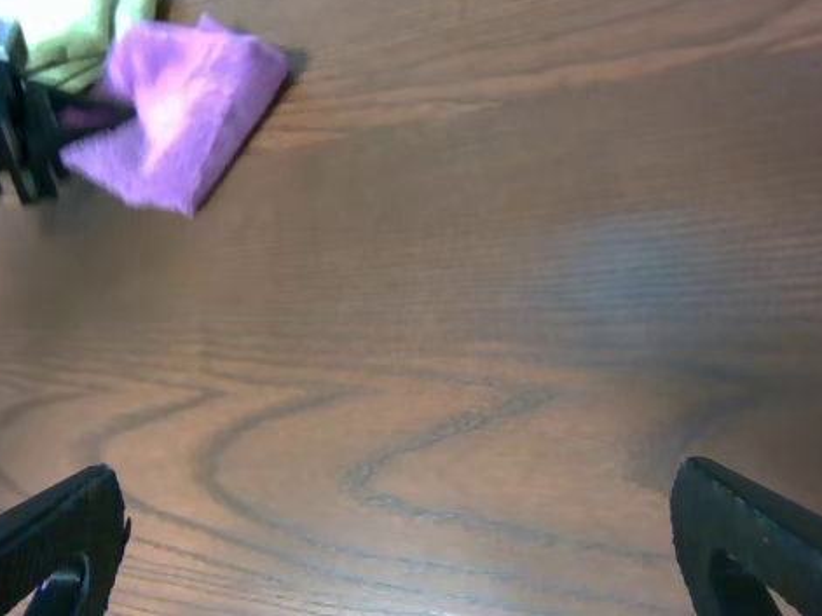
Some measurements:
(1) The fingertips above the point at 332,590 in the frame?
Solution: yes
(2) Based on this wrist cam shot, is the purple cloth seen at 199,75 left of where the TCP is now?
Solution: yes
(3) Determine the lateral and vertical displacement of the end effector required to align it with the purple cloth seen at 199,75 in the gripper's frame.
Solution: 0.140 meters left, 0.049 meters up
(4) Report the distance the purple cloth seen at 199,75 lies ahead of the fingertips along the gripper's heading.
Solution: 0.374 meters
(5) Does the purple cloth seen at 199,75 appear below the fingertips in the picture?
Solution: no
